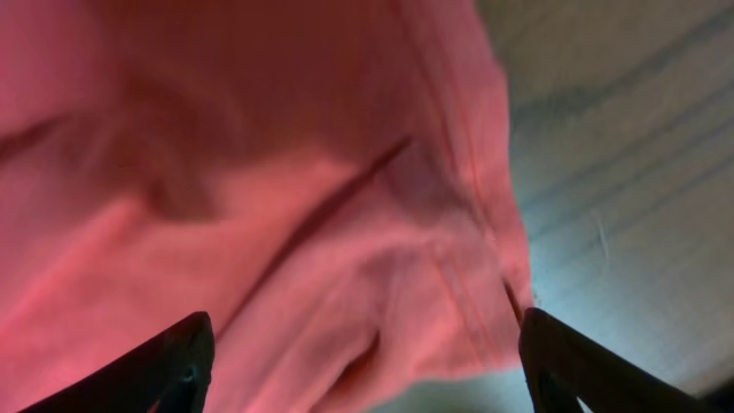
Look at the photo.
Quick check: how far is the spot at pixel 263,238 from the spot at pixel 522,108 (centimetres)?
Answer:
10.0 cm.
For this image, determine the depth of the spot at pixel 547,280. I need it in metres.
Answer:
0.150 m.
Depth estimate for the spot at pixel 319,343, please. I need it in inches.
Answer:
6.2 in.
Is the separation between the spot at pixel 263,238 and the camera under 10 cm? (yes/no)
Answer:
No.
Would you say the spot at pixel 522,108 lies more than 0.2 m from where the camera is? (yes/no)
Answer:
No.
